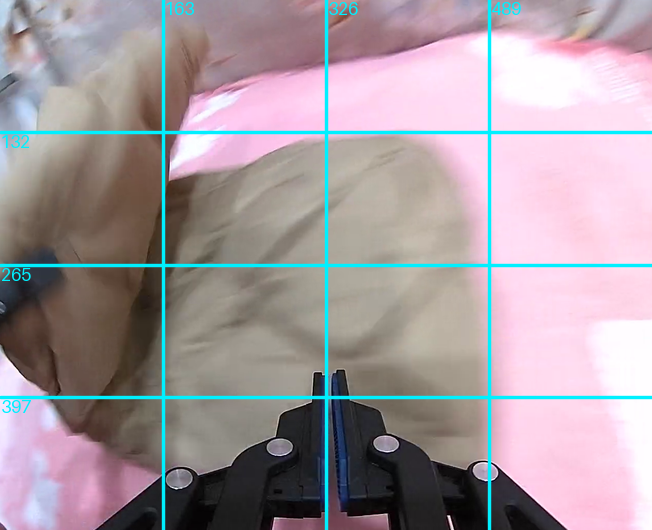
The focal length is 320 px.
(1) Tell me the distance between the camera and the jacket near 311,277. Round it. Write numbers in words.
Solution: Twenty-one centimetres.
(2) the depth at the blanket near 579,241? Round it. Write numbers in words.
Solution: Twenty-one centimetres.
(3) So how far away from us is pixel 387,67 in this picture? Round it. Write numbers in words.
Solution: Forty-eight centimetres.
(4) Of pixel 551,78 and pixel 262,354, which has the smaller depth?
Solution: Pixel 262,354.
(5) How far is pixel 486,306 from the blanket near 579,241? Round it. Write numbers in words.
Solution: Eleven centimetres.
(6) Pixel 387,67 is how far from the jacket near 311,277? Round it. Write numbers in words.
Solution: Forty-six centimetres.
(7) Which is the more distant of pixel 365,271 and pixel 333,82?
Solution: Pixel 333,82.
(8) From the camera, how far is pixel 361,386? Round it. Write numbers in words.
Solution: Seventeen centimetres.
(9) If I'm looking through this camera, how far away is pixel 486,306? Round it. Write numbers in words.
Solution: Twenty centimetres.
